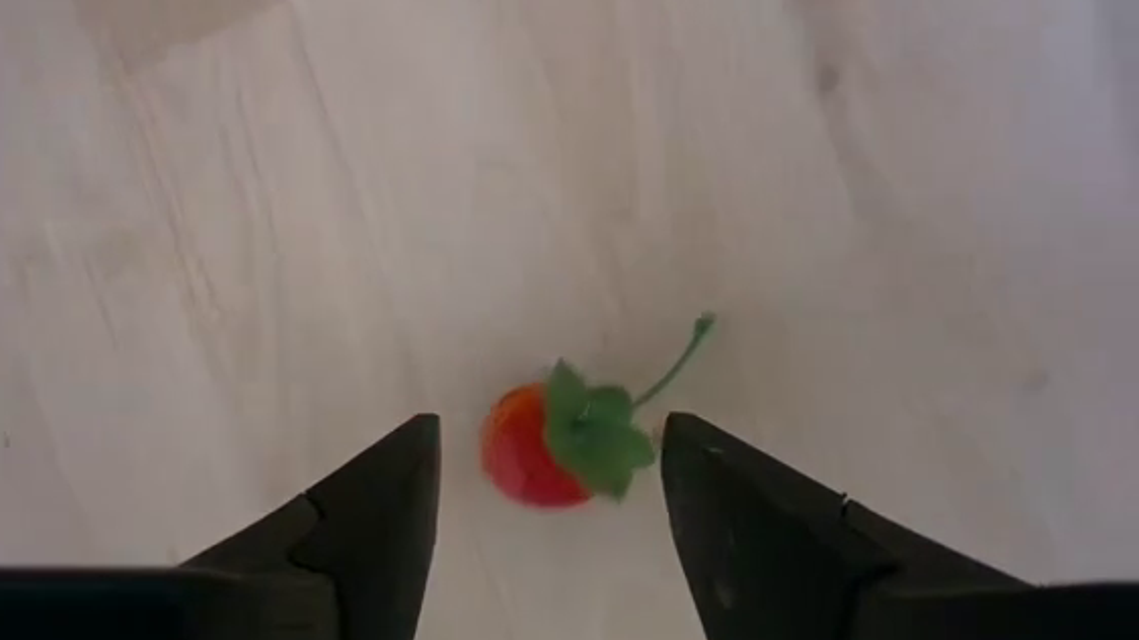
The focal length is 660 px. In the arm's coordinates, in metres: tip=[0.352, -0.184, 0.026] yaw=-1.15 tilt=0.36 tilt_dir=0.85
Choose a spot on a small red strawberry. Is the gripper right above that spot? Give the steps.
Small red strawberry: at (564, 444)
Spot straight below the gripper: (560, 436)
Offset right in the picture ≈ 0.001 m
Offset up in the picture ≈ -0.001 m
Picture right, in the arm's axes = (cos(yaw), sin(yaw)) = (cos(-1.15), sin(-1.15)) = (0.408, -0.913)
Picture up, in the arm's axes = (-sin(yaw), cos(yaw)) = (0.913, 0.408)
Move = offset right · picture right + offset up · picture up = 0.001 · (0.408, -0.913) + (-0.001) · (0.913, 0.408) = (-0.001, -0.001) m
Target = tip + move = (0.352, -0.184) + (-0.001, -0.001) = (0.351, -0.185) m
Length of the move = √((-0.001)² + (-0.001)²) = 0.001 m
Lined up (within 0.02 m)? 0.001 < 0.02, so yes
